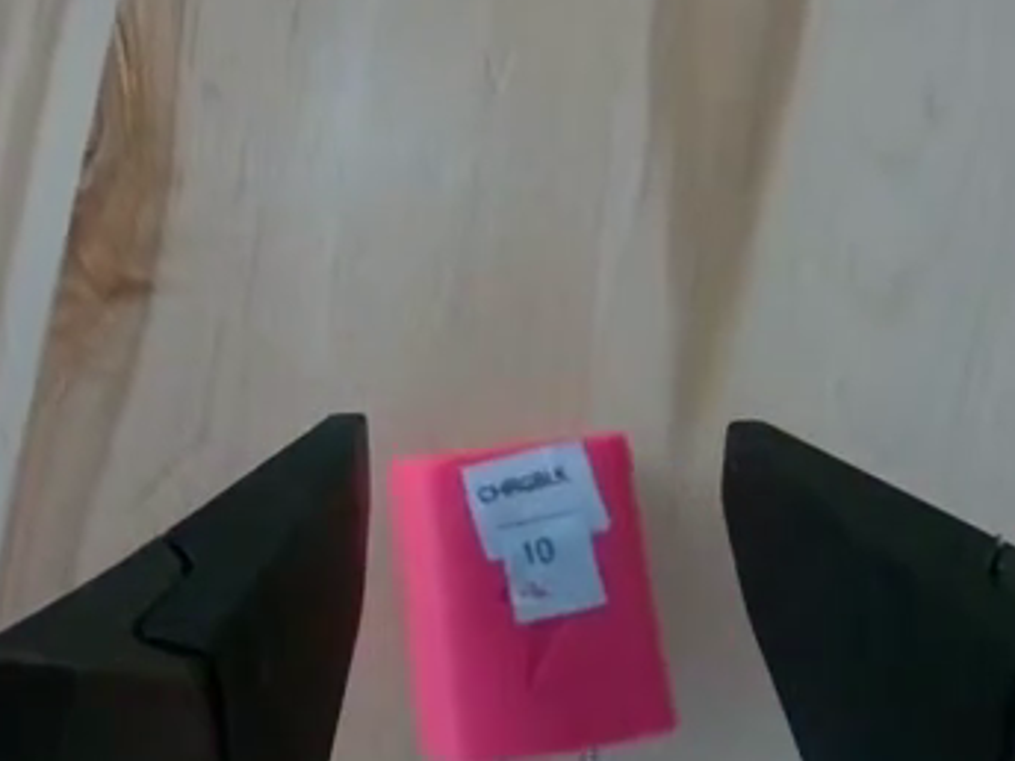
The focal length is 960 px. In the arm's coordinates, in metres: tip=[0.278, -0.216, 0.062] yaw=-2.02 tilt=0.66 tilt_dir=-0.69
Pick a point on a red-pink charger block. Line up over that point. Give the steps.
Red-pink charger block: at (541, 682)
Spot straight below the gripper: (509, 481)
Offset right in the image ≈ 0.004 m
Offset up in the image ≈ -0.025 m
Image right, in the arm's axes = (cos(yaw), sin(yaw)) = (cos(-2.02), sin(-2.02)) = (-0.434, -0.901)
Image up, in the arm's axes = (-sin(yaw), cos(yaw)) = (0.901, -0.434)
Move = offset right · image right + offset up · image up = 0.004 · (-0.434, -0.901) + (-0.025) · (0.901, -0.434) = (-0.024, 0.007) m
Target = tip + move = (0.278, -0.216) + (-0.024, 0.007) = (0.254, -0.209) m
Distance to move = √((-0.024)² + 0.007²) = 0.025 m
Already lined up (within 0.02 m)? 0.025 ≥ 0.02, so no
